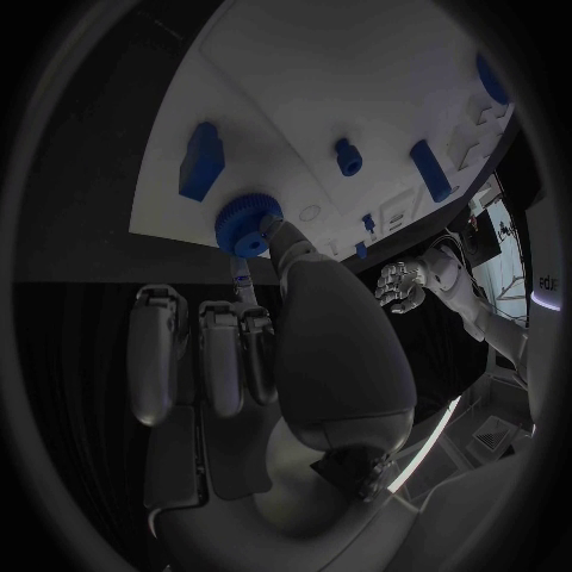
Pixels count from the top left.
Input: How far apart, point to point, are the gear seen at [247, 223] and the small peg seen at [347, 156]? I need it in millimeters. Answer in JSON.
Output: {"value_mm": 83}
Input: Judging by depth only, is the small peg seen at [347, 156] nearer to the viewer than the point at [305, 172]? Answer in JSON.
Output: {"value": true}
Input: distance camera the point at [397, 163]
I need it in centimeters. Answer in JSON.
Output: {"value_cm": 11}
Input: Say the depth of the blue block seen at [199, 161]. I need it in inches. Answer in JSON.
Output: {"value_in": 2}
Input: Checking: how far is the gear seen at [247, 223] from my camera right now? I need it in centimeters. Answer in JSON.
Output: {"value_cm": 12}
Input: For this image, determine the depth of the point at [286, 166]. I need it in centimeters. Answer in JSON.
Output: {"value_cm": 10}
